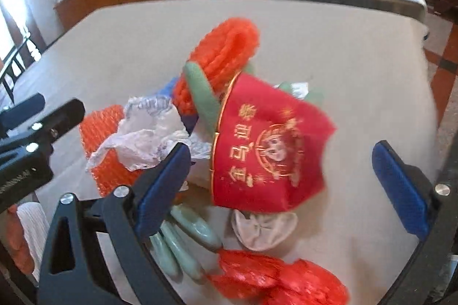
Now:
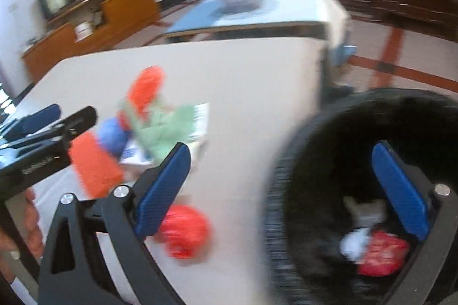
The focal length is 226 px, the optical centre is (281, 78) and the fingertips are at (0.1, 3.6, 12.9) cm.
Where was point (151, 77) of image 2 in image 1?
[236, 31]
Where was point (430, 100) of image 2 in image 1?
out of view
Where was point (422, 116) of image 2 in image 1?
out of view
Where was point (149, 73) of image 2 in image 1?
[233, 26]
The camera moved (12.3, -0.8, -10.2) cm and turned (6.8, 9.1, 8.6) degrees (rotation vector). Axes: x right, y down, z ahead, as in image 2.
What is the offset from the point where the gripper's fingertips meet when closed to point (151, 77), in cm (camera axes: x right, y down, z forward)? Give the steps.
Match in image 1: (236, 31)
Lens distortion: too large to triangulate
Estimated depth ≈ 29.5 cm
Right of the camera ≈ -19.3 cm
Down from the camera ≈ -0.2 cm
From the fingertips = (right, down, depth) - fingertips = (-19.3, -0.2, 29.5) - (0.1, 3.6, 12.9) = (-19.4, -3.8, 16.6) cm
Would the fingertips close on that exact spot? no
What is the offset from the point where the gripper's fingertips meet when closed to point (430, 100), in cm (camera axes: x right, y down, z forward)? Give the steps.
Match in image 1: out of view, so can't triangulate
Estimated depth ≈ 28.3 cm
Right of the camera ≈ 22.3 cm
Down from the camera ≈ 3.3 cm
From the fingertips = (right, down, depth) - fingertips = (22.3, 3.3, 28.3) - (0.1, 3.6, 12.9) = (22.2, -0.3, 15.4) cm
Would the fingertips close on that exact spot? no
